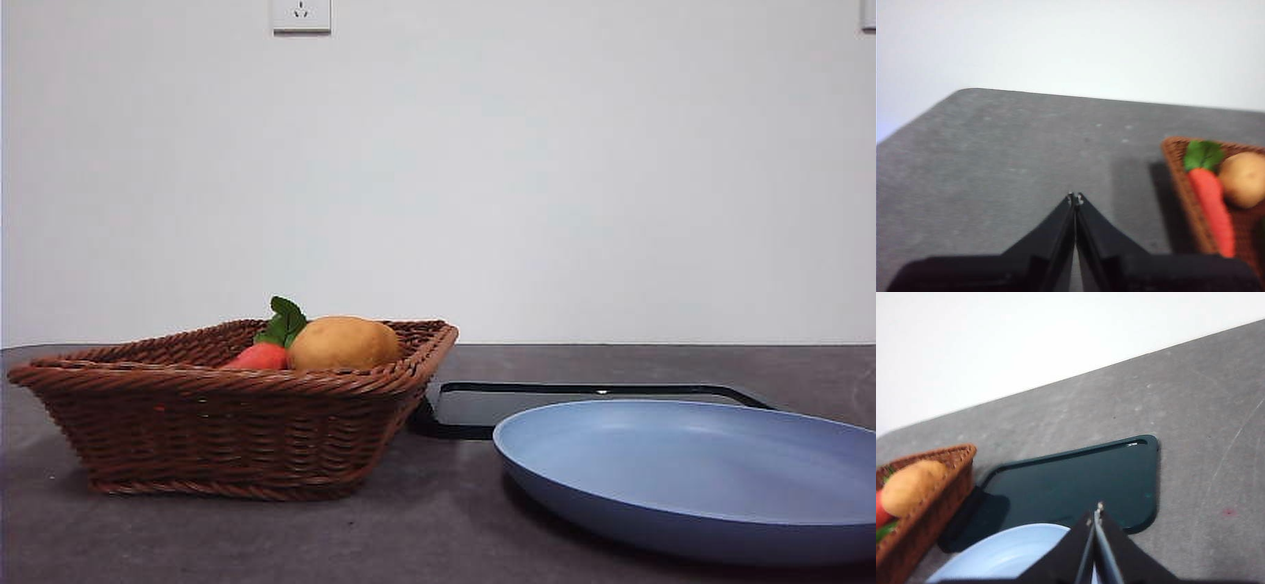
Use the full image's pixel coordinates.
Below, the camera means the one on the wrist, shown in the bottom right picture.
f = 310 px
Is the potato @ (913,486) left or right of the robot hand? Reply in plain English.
Measured against the claw, the potato @ (913,486) lies left.
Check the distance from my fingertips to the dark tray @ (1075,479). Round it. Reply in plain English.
The dark tray @ (1075,479) sits 27 cm from the gripper's fingertips.
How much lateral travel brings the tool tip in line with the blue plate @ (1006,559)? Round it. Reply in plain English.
The left-right offset of the blue plate @ (1006,559) with respect to the end effector is 9 cm to the left.
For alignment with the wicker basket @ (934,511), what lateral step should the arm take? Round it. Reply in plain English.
Taken left-right from the claw, the wicker basket @ (934,511) is located 19 cm to the left.
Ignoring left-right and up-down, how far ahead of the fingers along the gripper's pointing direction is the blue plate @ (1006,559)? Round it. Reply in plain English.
To be level with the blue plate @ (1006,559), the gripper must still advance 15 cm.
